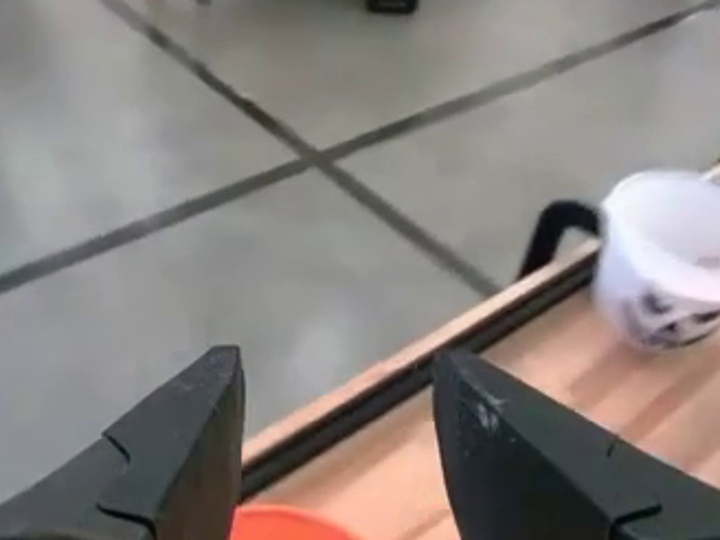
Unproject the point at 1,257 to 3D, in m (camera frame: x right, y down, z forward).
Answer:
(-1.026, -0.034, 1.925)

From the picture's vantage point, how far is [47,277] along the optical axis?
1.891m

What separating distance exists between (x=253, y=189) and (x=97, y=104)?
0.820 m

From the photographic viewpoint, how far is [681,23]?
355.7 cm

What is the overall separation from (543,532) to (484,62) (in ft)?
10.488

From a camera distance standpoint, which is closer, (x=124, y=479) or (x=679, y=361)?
(x=124, y=479)

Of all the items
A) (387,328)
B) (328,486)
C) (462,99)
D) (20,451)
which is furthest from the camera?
(462,99)

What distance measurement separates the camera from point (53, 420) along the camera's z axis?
61.22 inches

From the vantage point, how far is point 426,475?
1.856ft

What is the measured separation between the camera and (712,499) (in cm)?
6.7

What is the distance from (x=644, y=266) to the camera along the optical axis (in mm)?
636

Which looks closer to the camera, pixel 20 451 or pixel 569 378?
pixel 569 378

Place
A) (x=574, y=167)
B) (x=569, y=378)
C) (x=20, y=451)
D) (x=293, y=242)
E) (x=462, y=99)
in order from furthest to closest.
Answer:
(x=462, y=99), (x=574, y=167), (x=293, y=242), (x=20, y=451), (x=569, y=378)

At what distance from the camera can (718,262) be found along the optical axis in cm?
70.1

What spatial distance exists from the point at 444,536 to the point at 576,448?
1.603ft

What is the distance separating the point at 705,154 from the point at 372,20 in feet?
5.114

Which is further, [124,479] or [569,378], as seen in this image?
[569,378]

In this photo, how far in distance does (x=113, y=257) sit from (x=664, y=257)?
165.9 cm

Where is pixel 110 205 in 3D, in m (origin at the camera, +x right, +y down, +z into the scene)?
(-0.783, -0.203, 2.155)

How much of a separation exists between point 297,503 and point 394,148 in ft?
6.887

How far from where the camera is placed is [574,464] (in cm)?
7.2

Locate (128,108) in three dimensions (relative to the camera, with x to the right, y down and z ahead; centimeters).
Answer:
(-87.9, -61.1, 260.0)

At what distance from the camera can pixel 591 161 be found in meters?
2.578
